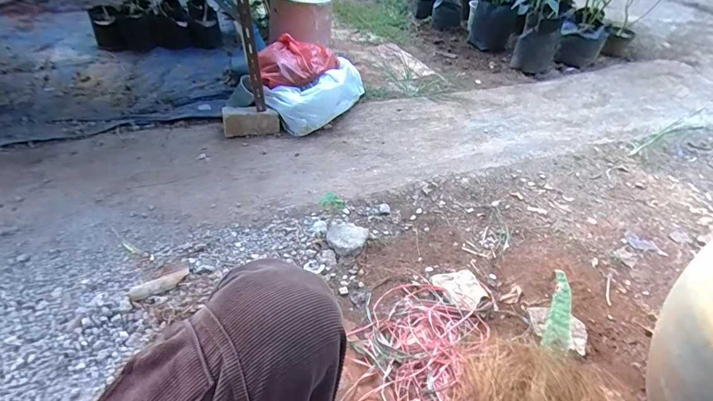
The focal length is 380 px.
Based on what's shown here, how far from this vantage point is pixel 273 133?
1489 millimetres

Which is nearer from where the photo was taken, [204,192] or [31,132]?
[204,192]

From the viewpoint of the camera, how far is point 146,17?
1825mm

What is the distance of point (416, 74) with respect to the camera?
2174 mm

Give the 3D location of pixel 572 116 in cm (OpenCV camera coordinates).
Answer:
(103.9, -40.4, 181.1)

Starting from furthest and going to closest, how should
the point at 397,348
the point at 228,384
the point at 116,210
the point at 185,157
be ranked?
the point at 185,157 > the point at 116,210 > the point at 397,348 > the point at 228,384

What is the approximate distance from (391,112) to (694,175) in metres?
1.274

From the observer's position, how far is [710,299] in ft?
1.919

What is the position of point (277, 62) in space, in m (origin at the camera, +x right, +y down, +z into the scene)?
(-0.319, -0.558, 1.521)

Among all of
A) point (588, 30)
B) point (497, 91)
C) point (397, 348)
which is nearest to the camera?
point (397, 348)

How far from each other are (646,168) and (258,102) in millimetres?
1575

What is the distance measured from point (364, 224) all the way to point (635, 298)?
755mm

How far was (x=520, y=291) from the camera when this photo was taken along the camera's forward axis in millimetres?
981

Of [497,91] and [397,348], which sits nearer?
[397,348]

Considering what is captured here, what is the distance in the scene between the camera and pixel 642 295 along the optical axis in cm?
101.1

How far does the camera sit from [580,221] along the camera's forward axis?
4.024 feet

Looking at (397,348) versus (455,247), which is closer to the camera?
(397,348)

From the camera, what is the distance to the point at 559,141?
1.621 m

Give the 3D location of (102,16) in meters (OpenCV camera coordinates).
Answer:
(-1.243, -0.904, 1.844)

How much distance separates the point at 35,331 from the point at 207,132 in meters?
0.856

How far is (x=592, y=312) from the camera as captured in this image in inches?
37.88

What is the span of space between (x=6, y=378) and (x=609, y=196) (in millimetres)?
1747

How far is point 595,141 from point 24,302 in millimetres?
2018
